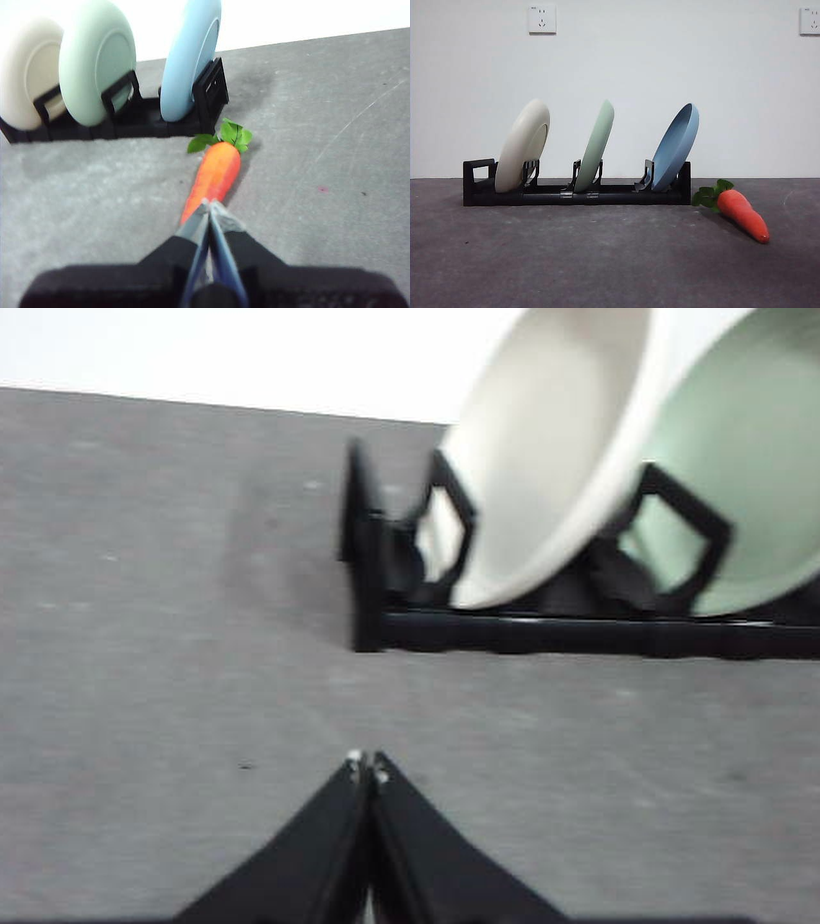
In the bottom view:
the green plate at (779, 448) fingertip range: 39.9 centimeters
